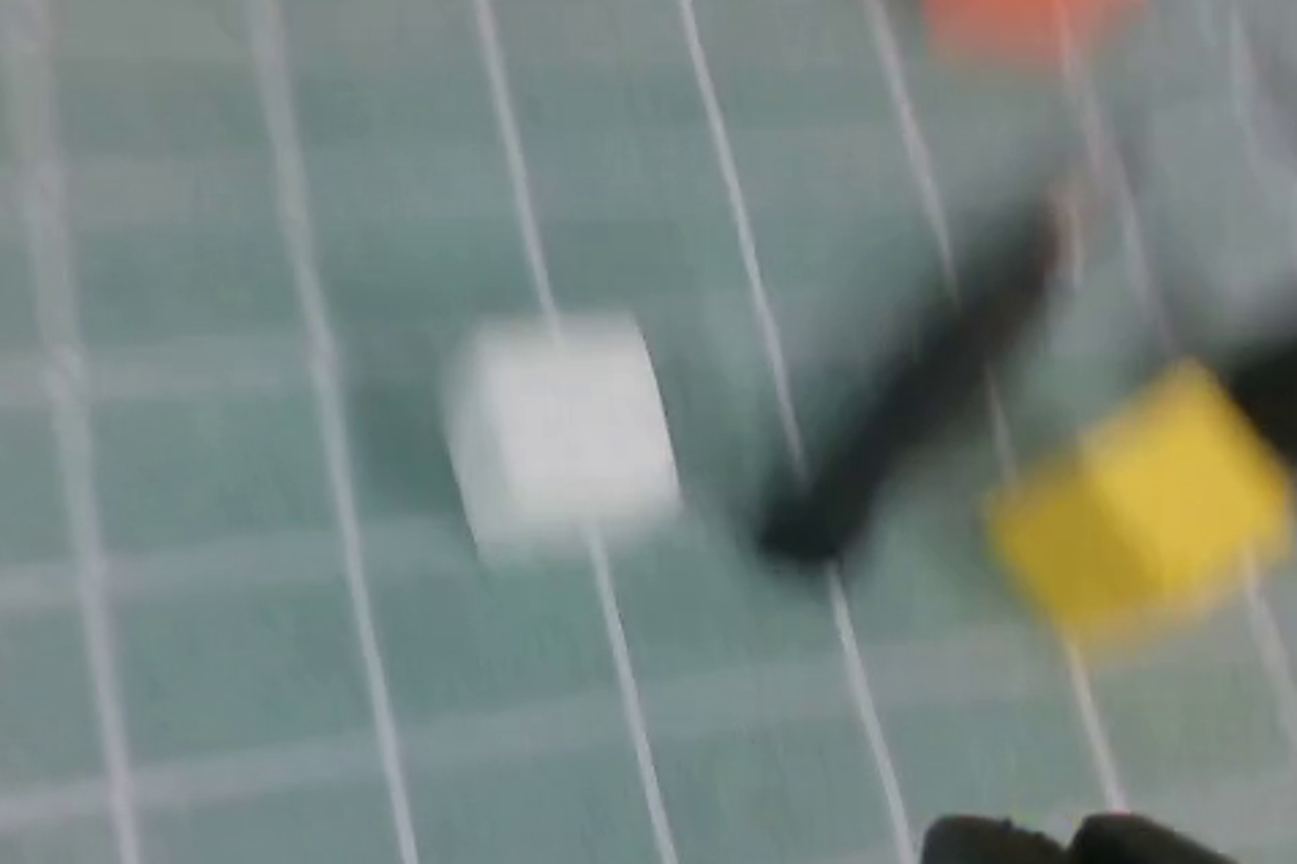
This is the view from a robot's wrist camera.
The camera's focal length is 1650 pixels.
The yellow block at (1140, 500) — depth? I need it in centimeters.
It's 32.4 cm away.

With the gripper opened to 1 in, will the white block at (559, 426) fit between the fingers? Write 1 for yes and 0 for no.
0

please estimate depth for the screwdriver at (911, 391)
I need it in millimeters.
It's roughly 362 mm from the lens.

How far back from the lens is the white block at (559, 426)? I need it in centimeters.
Roughly 31.0 cm from the viewpoint.

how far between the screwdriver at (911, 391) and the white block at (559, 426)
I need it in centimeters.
Somewhere around 9.7 cm.

